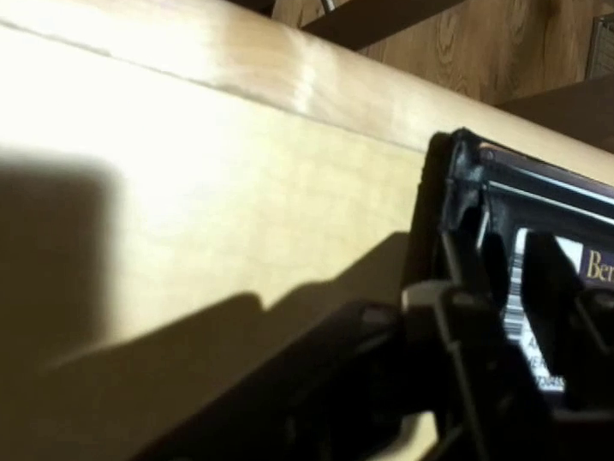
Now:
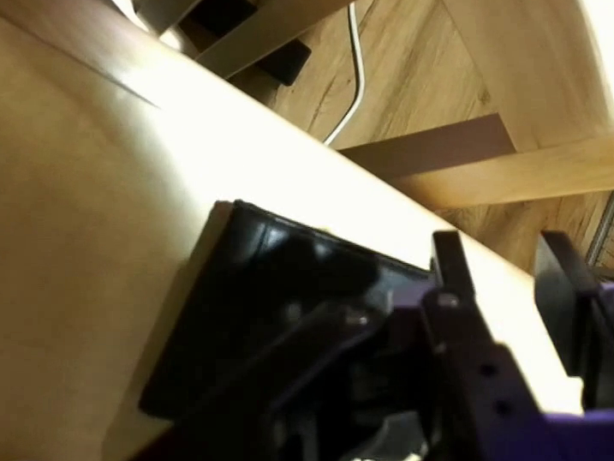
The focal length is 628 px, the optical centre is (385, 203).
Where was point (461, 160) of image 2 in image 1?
out of view
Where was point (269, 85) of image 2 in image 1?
hidden
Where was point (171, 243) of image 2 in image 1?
hidden
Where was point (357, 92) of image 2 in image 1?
hidden
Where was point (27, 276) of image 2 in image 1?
hidden
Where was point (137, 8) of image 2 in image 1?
hidden
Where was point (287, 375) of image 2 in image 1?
on the gripper
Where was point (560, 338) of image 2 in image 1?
on the gripper
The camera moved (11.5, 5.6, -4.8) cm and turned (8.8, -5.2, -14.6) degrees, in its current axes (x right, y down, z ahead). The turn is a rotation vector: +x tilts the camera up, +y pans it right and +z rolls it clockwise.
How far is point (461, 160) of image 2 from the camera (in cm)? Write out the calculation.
Same point in image 1: out of view, so can't triangulate
Depth ≈ 29.4 cm
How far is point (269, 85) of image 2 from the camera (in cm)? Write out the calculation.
Same point in image 1: hidden, so can't triangulate
Depth ≈ 110.3 cm
